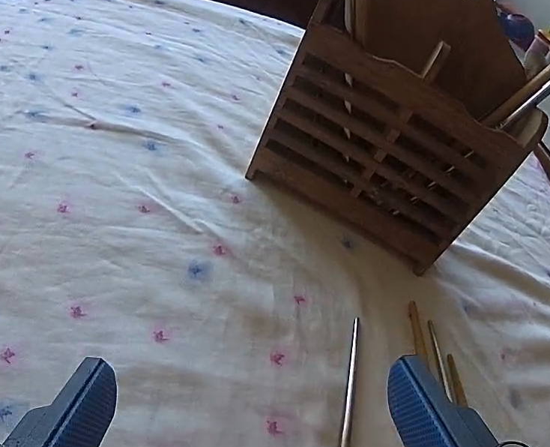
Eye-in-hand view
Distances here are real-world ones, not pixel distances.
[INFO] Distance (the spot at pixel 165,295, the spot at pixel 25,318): 7cm.
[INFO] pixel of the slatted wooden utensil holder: 381,146
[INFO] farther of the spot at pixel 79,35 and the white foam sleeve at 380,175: No white foam sleeve in this image.
